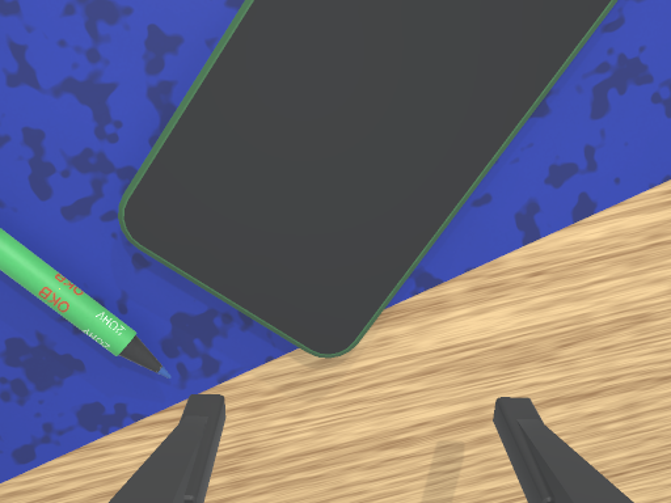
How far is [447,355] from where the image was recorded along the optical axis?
171mm

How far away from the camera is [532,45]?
0.140 metres

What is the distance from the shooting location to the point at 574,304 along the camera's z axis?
169 mm

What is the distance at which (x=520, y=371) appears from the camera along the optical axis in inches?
6.84

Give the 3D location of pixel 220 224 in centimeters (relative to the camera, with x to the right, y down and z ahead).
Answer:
(-3.0, -0.7, 14.6)

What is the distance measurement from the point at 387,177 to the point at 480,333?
5.8cm

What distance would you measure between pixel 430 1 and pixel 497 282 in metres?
0.079

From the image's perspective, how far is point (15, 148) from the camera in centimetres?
14.6

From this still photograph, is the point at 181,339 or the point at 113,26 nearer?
the point at 113,26

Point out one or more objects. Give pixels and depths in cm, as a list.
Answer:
- phone (341, 148): 14.4 cm

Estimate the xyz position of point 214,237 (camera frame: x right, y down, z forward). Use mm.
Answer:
(-32, -4, 147)

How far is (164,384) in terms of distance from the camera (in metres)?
0.166

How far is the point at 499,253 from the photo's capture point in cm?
16.3

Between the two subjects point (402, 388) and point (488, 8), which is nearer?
point (488, 8)

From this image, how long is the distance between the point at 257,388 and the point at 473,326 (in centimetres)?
6.7

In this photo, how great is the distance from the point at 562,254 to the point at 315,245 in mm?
74

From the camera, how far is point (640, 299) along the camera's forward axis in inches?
6.71
